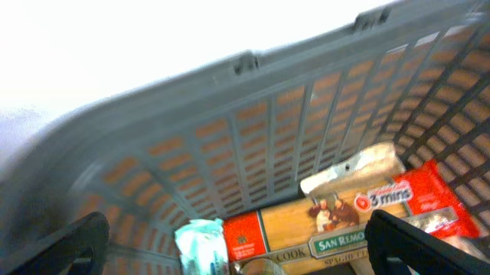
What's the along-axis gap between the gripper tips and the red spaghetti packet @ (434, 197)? 17.5 centimeters
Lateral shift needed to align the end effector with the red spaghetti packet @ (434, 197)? right 23.8 centimeters
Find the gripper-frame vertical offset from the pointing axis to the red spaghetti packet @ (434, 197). down 13.1 centimeters
